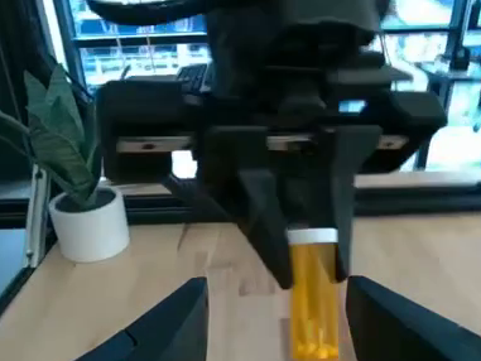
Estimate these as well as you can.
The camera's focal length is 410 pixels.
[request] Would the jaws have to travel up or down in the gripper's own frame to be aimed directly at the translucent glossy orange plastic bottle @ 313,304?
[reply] down
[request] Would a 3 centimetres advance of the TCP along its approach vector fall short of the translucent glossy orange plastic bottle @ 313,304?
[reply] Yes.
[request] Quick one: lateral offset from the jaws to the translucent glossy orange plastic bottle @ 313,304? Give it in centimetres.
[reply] right 2.0
